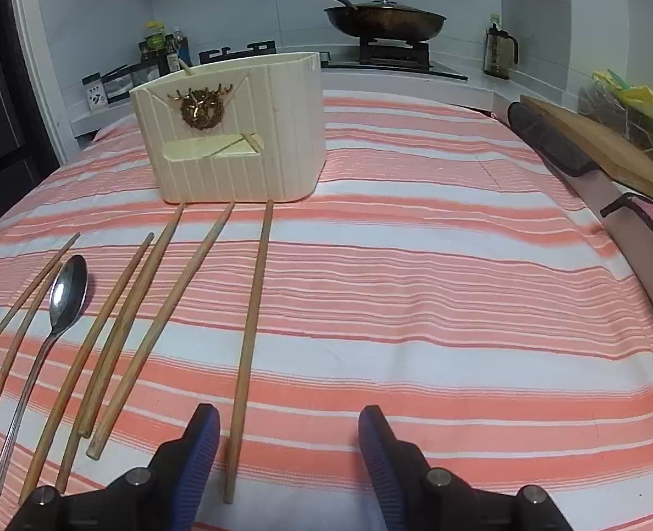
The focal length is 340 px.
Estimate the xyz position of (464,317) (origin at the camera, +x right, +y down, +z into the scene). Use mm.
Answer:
(84, 28, 190)

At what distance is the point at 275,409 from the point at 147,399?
0.07 meters

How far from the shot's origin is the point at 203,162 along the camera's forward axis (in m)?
0.28

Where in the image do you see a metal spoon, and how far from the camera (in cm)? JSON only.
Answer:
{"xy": [65, 296], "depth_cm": 19.2}

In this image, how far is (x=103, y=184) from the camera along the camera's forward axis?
0.38m

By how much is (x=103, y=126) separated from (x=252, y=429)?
0.88 meters

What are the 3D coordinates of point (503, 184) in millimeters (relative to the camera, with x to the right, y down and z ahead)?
(188, -91, 316)

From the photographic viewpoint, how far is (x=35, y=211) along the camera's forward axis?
1.145 feet

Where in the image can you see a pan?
(384, 18)

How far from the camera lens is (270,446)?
133mm

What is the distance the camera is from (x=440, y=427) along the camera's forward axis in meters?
0.14

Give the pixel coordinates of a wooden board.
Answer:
(607, 145)

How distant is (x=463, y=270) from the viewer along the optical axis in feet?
0.73

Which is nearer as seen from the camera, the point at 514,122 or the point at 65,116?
the point at 514,122

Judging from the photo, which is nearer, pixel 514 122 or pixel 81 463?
pixel 81 463

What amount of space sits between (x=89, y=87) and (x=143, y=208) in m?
0.72

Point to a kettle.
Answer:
[499, 51]

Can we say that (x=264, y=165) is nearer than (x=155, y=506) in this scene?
No

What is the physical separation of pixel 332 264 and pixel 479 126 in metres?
0.43

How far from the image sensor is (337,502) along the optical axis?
11.3 centimetres

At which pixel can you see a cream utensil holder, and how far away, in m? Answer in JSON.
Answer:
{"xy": [238, 134], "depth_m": 0.255}

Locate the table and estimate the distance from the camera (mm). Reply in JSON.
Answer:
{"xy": [458, 299], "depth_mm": 201}

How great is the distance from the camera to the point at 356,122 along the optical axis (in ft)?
1.54
